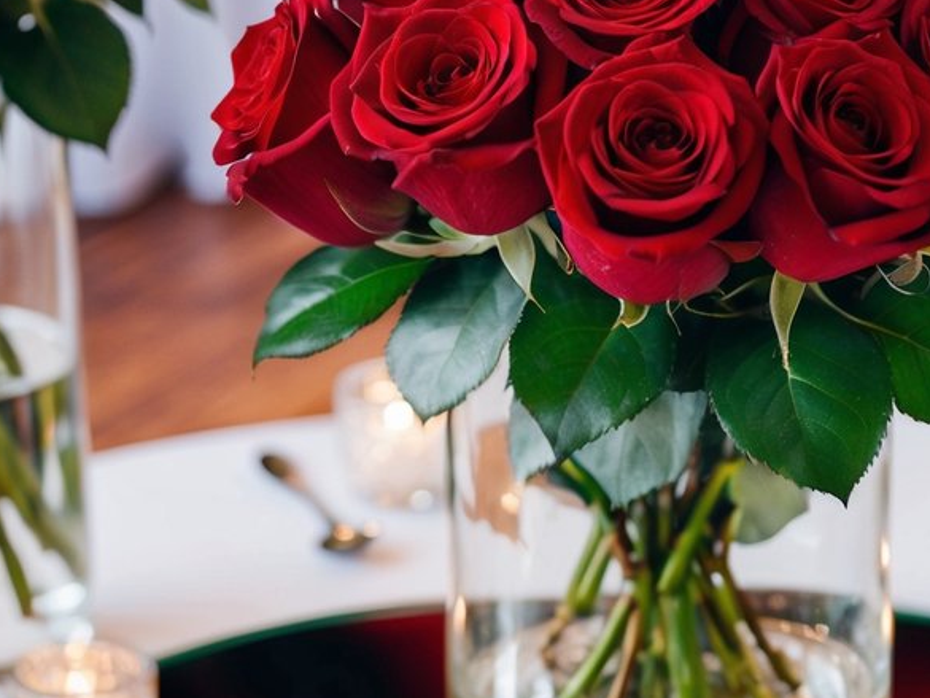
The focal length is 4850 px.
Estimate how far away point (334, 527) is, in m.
2.35
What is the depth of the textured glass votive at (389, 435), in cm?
236.4
